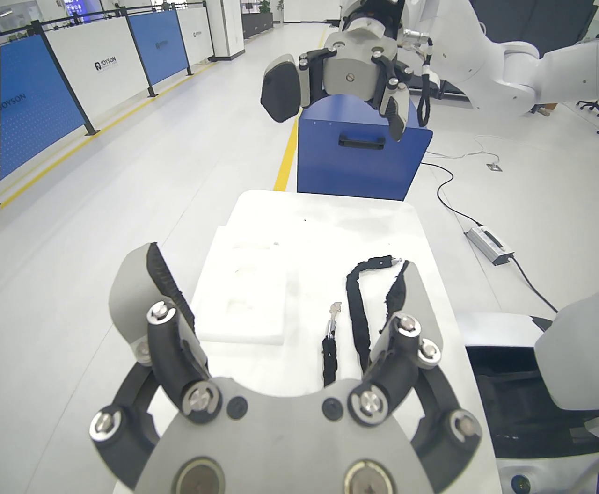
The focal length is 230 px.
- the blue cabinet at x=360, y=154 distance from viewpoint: 72 centimetres
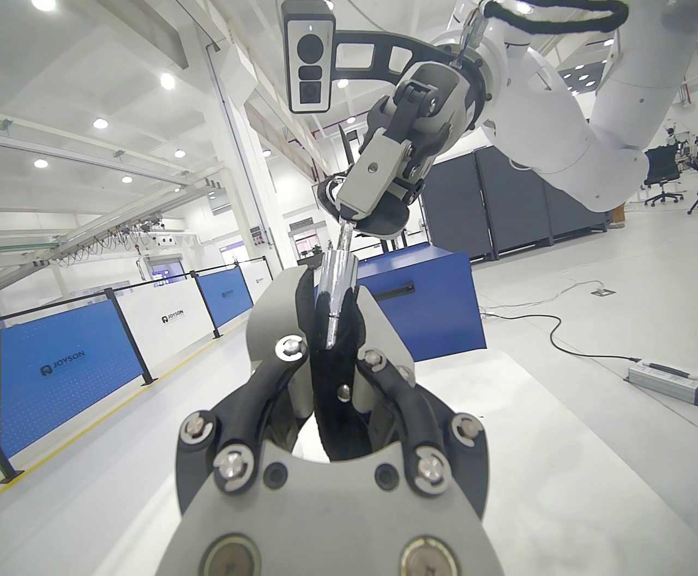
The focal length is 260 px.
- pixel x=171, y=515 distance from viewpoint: 32 centimetres
